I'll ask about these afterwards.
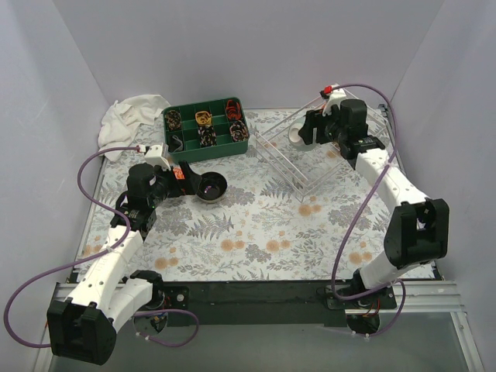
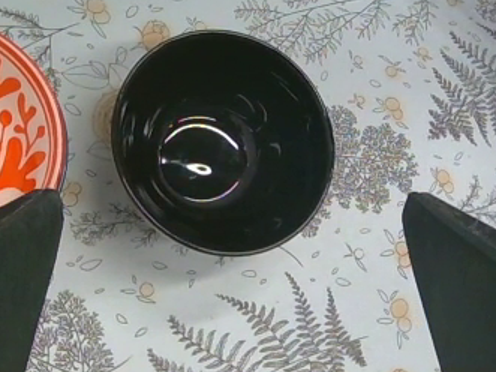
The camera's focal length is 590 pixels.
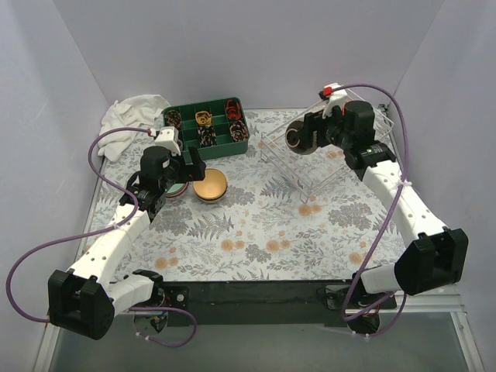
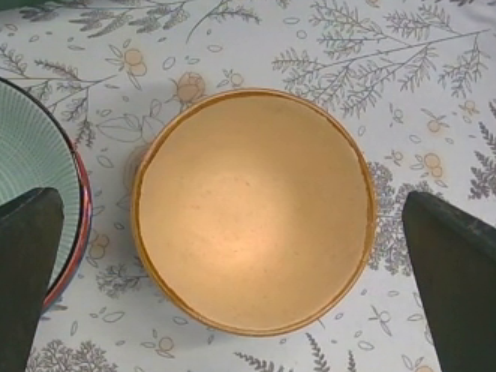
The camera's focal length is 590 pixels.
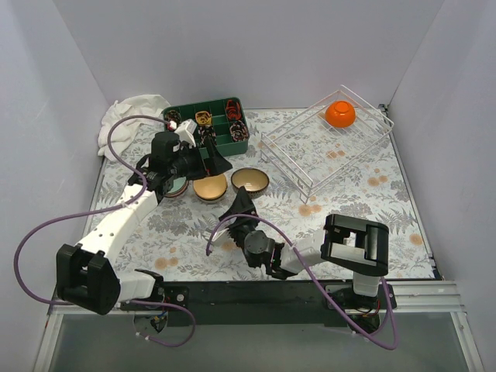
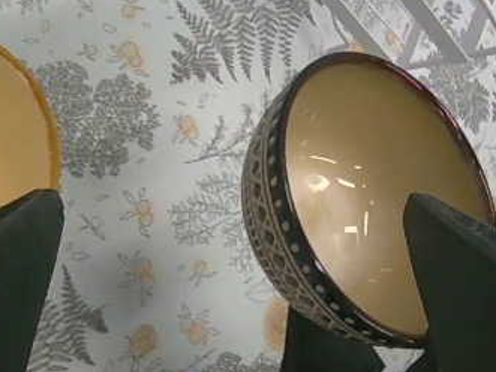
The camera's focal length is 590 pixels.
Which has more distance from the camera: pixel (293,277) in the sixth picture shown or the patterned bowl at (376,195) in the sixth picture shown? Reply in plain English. Measured from the camera, the farther of the patterned bowl at (376,195) in the sixth picture shown and pixel (293,277) in the sixth picture shown is the patterned bowl at (376,195) in the sixth picture shown.
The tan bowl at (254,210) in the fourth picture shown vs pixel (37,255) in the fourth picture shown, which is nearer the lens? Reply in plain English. The nearer to the camera, of the tan bowl at (254,210) in the fourth picture shown and pixel (37,255) in the fourth picture shown, is pixel (37,255) in the fourth picture shown.
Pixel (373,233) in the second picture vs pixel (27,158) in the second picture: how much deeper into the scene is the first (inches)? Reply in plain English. Measured from the camera, pixel (373,233) in the second picture sits behind pixel (27,158) in the second picture by 4.2 inches.
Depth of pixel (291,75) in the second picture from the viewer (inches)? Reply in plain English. The distance between the camera and pixel (291,75) in the second picture comes out to 11.9 inches.
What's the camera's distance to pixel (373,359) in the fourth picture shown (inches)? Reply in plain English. The estimated depth of pixel (373,359) in the fourth picture shown from the camera is 14.0 inches.
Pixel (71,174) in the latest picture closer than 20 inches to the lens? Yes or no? Yes.
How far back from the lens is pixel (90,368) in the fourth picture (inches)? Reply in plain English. Pixel (90,368) in the fourth picture has a depth from the camera of 12.3 inches.
